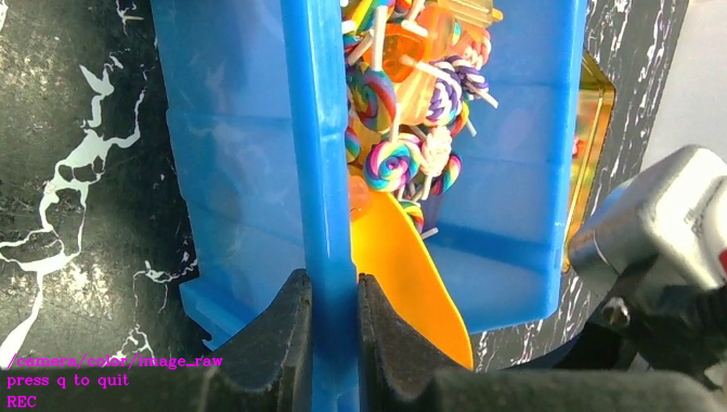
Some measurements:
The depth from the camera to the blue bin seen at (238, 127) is 153mm.
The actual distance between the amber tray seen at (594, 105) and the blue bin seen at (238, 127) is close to 372mm.
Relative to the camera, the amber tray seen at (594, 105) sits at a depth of 426mm.
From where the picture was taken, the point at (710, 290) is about 89mm away.
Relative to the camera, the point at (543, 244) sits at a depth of 239mm.
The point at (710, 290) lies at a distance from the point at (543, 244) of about 153mm.
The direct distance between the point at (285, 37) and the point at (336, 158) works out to 31mm.
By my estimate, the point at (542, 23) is 217mm from the camera.
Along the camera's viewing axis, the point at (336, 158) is 118mm out.
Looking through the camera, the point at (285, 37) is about 110mm away.
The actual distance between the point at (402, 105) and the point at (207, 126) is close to 83mm.
